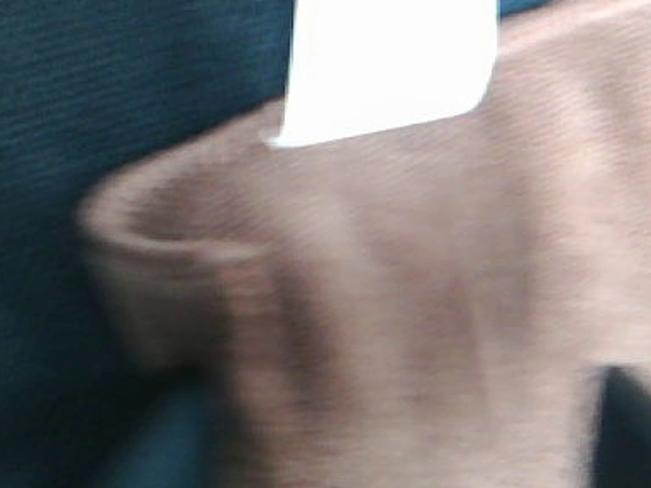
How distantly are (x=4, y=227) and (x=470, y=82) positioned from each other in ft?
0.20

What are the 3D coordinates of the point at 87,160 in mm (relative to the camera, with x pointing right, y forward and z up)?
(-28, 102, 10)

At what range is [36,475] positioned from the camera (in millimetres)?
106

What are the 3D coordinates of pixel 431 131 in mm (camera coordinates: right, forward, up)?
(15, 115, 16)

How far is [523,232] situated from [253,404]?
0.05 m

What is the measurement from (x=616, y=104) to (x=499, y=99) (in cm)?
2.0

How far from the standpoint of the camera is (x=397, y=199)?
11.5 centimetres

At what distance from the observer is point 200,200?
0.350 feet

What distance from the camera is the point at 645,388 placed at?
0.10m

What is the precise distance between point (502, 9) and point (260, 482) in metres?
0.07

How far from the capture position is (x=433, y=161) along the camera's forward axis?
4.56 inches

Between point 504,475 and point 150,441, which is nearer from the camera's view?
point 150,441

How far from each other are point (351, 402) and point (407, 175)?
32 millimetres

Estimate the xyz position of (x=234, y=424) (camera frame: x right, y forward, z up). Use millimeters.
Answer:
(-12, 113, -24)

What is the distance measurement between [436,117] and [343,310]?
0.03 metres

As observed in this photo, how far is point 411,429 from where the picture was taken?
12.0 centimetres

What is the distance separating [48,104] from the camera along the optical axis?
10.0 cm

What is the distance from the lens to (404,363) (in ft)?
0.39

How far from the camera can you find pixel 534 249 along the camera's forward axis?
0.12 m
